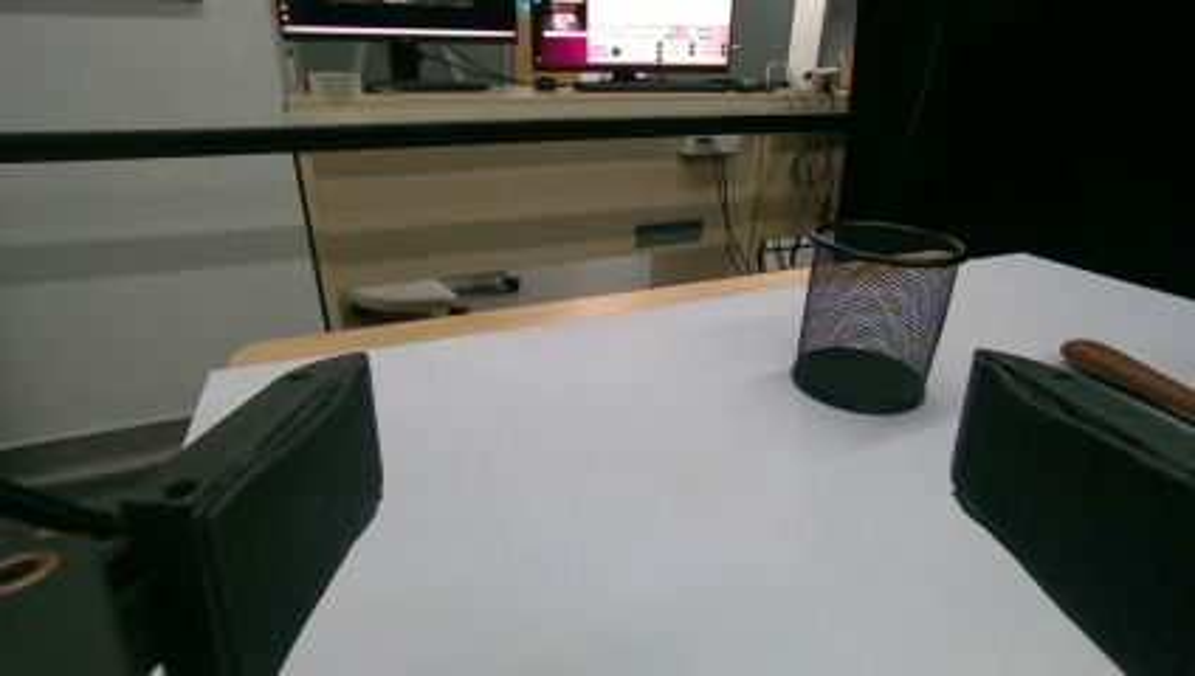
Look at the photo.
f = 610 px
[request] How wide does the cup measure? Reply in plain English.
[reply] 7.8 centimetres
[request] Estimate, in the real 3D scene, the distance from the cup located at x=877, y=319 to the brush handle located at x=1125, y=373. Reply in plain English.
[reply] Around 18.9 centimetres.
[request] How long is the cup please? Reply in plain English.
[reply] Looks like 12.4 centimetres.
